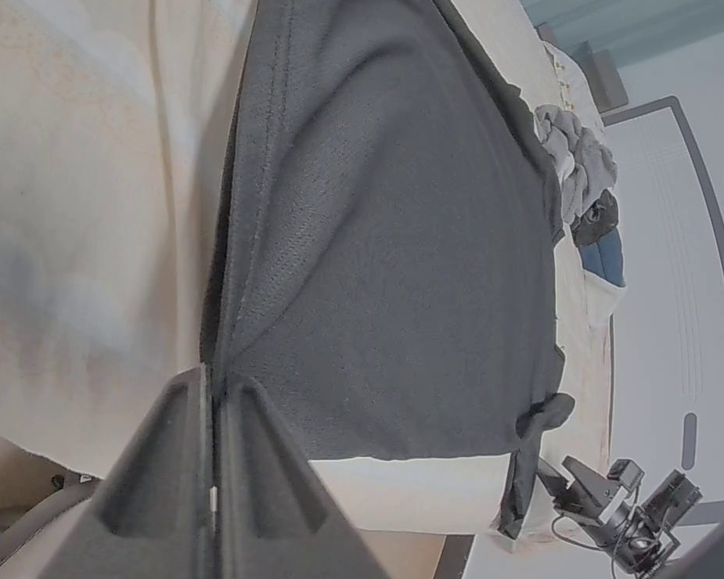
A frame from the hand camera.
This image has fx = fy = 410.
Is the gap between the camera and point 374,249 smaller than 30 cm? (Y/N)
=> Y
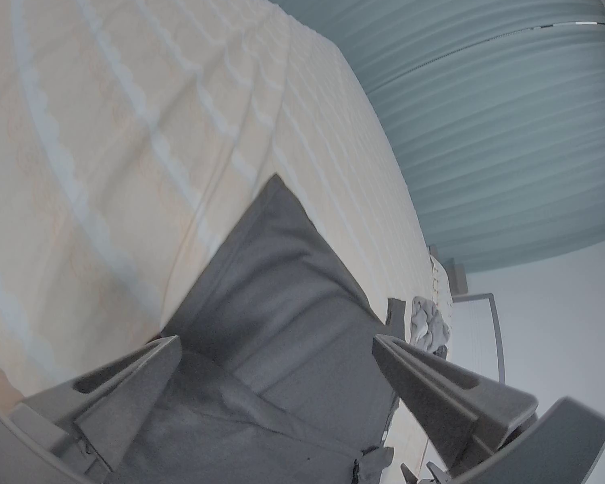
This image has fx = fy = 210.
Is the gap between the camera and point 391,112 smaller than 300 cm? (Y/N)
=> Y
